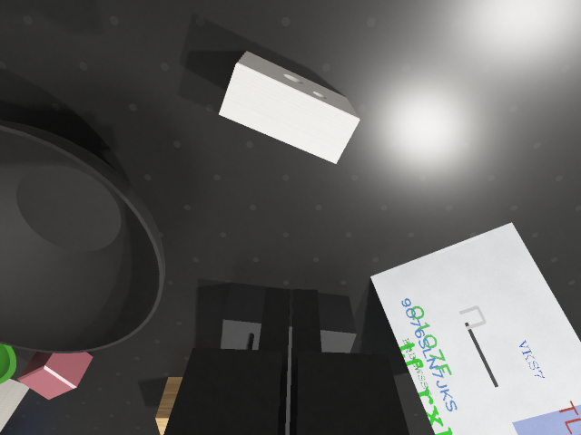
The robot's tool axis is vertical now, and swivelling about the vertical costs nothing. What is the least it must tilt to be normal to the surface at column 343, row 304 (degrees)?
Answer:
90
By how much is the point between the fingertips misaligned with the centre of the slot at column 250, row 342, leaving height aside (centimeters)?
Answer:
14.8
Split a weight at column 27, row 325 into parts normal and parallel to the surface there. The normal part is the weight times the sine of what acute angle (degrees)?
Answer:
22
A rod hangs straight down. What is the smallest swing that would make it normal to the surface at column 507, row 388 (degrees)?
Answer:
48
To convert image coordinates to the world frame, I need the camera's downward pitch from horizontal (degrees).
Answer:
59
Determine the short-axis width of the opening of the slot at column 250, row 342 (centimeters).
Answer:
0.5
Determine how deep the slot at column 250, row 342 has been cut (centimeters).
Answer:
0.5
